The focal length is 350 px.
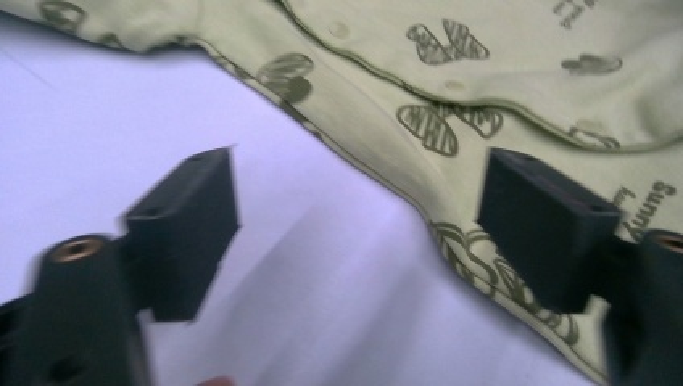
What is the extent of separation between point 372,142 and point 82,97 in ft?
0.39

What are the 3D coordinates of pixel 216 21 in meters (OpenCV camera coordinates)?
(-0.058, -0.080, 0.161)

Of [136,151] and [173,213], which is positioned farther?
[136,151]

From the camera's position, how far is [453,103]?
147 millimetres

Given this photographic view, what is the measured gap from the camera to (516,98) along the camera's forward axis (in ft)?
0.47

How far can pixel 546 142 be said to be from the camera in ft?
0.47

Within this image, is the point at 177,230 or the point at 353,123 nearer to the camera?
the point at 177,230

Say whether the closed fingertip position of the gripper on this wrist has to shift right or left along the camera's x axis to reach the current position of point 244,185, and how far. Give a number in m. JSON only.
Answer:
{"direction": "left", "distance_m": 0.041}

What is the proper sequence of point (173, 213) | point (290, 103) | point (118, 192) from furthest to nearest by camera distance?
point (290, 103) > point (118, 192) > point (173, 213)

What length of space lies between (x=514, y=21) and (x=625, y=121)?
80mm

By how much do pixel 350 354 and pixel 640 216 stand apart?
120 mm

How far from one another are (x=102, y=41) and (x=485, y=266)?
0.18 m

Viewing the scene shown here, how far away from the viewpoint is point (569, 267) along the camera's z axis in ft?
0.23

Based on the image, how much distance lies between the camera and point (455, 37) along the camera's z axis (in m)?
0.18

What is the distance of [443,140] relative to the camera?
0.456 ft

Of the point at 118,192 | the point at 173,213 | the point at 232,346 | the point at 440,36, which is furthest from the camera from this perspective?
the point at 440,36

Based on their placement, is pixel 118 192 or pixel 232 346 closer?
pixel 232 346

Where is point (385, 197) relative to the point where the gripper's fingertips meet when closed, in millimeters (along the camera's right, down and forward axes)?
(12, 6, 24)

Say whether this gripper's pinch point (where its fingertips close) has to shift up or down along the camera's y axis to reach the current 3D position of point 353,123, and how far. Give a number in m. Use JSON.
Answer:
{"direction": "up", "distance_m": 0.023}

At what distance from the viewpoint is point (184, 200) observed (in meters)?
0.07

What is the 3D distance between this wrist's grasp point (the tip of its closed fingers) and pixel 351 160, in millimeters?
29

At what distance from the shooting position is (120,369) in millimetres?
44

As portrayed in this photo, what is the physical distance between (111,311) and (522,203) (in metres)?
0.08

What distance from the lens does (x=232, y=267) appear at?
113mm

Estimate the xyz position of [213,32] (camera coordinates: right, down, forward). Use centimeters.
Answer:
(-5.8, -7.3, 15.8)

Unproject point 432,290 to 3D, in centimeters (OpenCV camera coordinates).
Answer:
(3.0, 3.2, 11.5)

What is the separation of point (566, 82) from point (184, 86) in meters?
0.17
